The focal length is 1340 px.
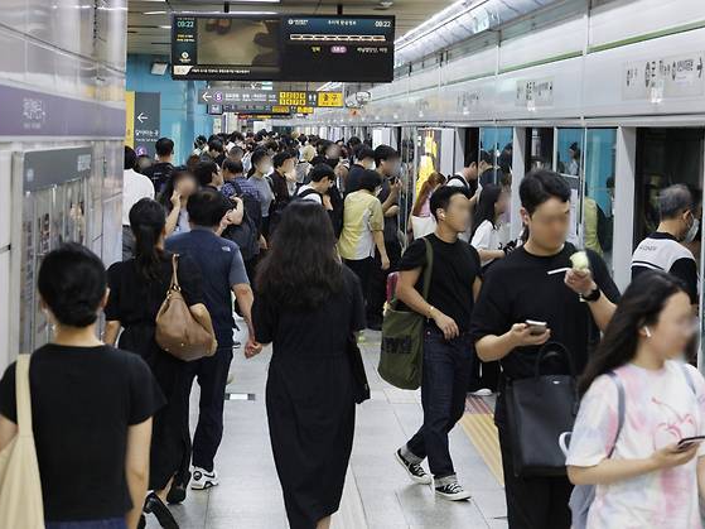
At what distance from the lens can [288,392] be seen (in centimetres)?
519

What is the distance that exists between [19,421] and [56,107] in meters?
1.99

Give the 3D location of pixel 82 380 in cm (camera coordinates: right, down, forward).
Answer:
(-67, 29, 332)

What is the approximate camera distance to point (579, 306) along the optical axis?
178 inches

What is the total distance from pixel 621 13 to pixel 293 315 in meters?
3.71

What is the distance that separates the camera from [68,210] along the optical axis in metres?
5.29

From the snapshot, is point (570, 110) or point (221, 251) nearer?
point (221, 251)

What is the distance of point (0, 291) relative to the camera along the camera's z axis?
410 centimetres

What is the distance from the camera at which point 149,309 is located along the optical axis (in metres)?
5.62

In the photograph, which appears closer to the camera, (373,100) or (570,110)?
(570,110)

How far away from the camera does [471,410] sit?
9.28 m

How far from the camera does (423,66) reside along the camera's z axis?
701 inches

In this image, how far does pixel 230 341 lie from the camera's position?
665cm

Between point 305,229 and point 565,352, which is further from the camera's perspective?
point 305,229

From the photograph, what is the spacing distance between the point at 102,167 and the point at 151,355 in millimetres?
1396

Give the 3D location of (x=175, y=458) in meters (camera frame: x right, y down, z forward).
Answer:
(-0.78, 0.86, 5.93)

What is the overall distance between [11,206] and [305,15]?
8.88 metres

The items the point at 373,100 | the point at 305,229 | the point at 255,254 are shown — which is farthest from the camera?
the point at 373,100

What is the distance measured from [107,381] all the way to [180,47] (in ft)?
33.2

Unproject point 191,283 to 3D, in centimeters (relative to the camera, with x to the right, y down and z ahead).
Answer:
(-68, 8, 562)

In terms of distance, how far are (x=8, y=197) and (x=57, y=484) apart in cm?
116

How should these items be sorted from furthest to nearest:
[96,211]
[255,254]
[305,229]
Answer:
[255,254] → [96,211] → [305,229]

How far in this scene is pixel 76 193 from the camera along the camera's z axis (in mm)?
5490
